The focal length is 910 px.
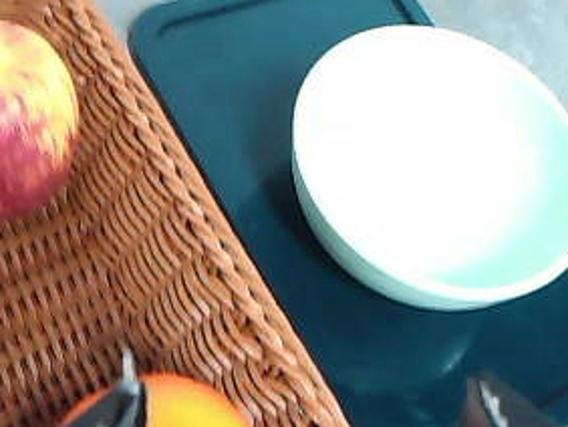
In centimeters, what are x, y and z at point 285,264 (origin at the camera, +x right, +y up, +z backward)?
(0.1, -2.3, -41.5)

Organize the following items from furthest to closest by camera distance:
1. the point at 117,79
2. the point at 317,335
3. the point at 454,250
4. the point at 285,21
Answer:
the point at 285,21 → the point at 454,250 → the point at 317,335 → the point at 117,79

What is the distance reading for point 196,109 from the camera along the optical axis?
44.4cm

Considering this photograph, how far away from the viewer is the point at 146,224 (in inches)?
14.32

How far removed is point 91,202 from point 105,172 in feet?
0.054

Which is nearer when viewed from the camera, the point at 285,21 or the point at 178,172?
the point at 178,172

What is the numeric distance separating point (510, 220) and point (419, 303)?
75mm

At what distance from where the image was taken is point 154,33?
457 millimetres

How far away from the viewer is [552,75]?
20.48 inches

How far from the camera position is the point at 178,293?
13.98 inches

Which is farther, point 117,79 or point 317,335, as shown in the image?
point 317,335

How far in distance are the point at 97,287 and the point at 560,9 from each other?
1.101 ft

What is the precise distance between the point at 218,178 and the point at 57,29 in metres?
0.098

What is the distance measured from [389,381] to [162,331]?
104 mm

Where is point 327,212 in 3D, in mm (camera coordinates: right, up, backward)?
(18, 0, -368)

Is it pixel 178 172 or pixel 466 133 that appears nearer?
pixel 178 172

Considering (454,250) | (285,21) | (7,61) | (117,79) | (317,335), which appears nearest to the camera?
(7,61)

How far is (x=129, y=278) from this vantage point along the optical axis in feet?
1.225

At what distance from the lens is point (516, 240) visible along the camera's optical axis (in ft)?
1.360

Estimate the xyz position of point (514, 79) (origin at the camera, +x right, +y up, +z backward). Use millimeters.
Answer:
(111, 64, -434)

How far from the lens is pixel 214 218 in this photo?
1.142ft

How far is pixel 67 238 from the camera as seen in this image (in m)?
0.384

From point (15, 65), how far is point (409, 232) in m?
0.197
